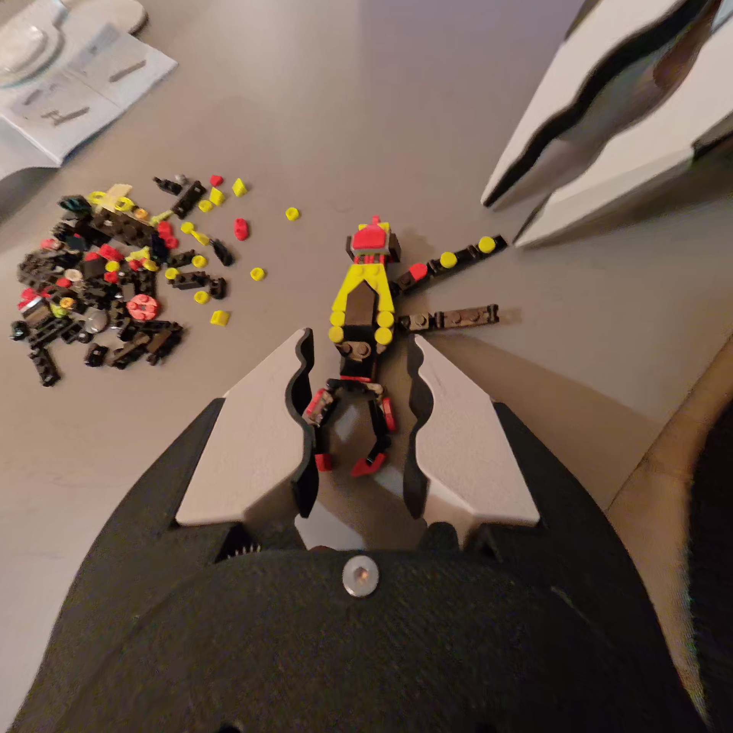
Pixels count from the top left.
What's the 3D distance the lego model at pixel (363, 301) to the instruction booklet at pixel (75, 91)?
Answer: 14.1 in.
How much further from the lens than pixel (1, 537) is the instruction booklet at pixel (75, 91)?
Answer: 4.2 in.
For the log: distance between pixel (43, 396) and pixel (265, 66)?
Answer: 11.6 in.
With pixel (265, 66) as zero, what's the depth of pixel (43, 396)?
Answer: -2.4 in.
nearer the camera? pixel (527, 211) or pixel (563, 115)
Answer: Pixel (563, 115).
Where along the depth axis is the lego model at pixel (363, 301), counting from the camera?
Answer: 5.8 in.
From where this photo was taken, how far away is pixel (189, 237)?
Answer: 8.2 in.
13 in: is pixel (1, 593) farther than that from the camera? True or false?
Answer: False.
